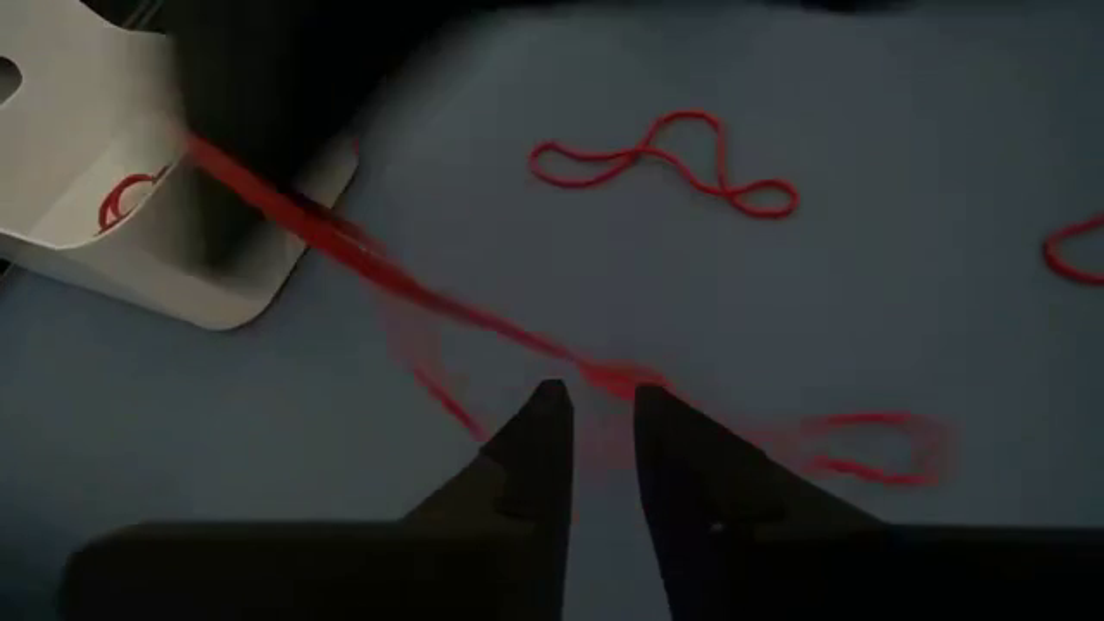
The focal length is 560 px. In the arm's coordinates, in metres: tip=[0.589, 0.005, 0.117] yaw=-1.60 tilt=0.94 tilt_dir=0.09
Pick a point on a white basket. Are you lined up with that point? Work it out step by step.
White basket: pixel (90, 126)
Spot straight below the gripper: (633, 529)
Error right in the picture ≈ -0.304 m
Error up in the picture ≈ 0.232 m
Picture right, in the arm's axes = (cos(yaw), sin(yaw)) = (cos(-1.60), sin(-1.60)) = (-0.029, -1.000)
Picture up, in the arm's axes = (-sin(yaw), cos(yaw)) = (1.000, -0.029)
Move = error right × picture right + error up × picture up = -0.304 × (-0.029, -1.000) + 0.232 × (1.000, -0.029) = (0.241, 0.297) m
New position = tip + move = (0.589, 0.005) + (0.241, 0.297) = (0.830, 0.302) m
Length of the move = √(0.241² + 0.297²) = 0.382 m
Lined up (within 0.02 m)? 0.382 ≥ 0.02, so no
